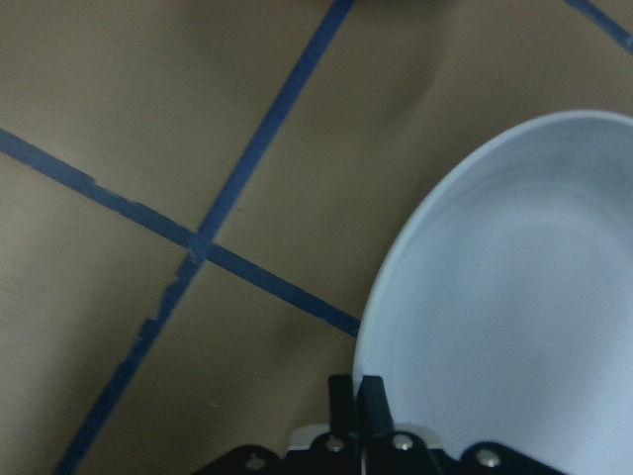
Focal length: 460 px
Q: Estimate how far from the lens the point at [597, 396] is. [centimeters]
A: The depth is 22.1 cm.
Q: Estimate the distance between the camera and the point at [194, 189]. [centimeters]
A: 23.8 cm or so.
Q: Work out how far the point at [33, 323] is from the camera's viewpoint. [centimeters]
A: The depth is 22.8 cm.
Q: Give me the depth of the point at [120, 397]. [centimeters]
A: Maybe 24.4 cm.
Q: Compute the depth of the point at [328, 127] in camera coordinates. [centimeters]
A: Around 25.0 cm.
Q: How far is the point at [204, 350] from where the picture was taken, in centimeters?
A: 25.0 cm, roughly.
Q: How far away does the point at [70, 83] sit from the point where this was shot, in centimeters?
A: Somewhere near 22.1 cm.
